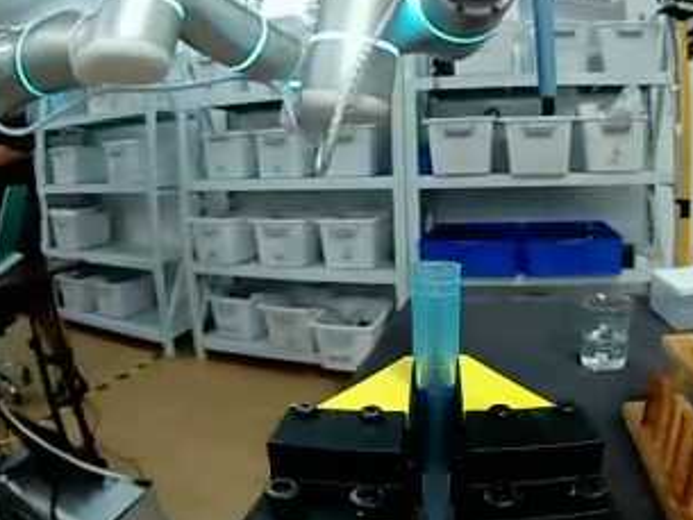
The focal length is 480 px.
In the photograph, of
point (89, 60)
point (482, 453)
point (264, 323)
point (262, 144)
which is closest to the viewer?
point (482, 453)

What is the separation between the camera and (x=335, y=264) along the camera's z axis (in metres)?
2.231

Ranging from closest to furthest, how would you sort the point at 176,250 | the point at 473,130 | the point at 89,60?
the point at 89,60, the point at 473,130, the point at 176,250

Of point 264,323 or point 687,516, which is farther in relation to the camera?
point 264,323

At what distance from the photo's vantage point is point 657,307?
2.116ft

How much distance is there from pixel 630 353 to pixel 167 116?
8.720 feet

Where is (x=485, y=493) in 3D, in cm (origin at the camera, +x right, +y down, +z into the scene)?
(2.2, 4.3, 7.6)

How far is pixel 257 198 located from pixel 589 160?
5.937 feet

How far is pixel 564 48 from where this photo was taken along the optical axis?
1693 mm

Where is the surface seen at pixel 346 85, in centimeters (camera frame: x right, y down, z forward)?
(-0.3, -15.7, 41.5)

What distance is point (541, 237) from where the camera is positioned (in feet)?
7.054

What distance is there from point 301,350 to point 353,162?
934 millimetres

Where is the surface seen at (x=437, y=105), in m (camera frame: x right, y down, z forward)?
(0.451, -0.782, 2.309)

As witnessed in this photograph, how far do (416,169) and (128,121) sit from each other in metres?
1.931

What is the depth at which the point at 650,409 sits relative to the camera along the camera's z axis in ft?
1.121

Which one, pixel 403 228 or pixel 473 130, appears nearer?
pixel 473 130

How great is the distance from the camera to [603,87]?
1827mm

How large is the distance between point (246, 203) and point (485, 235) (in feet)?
4.513

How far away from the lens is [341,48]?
0.458 metres

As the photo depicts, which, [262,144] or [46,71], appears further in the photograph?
[262,144]

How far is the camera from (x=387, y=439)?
0.286 ft

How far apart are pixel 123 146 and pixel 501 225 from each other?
6.976 feet

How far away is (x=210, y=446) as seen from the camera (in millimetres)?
1724
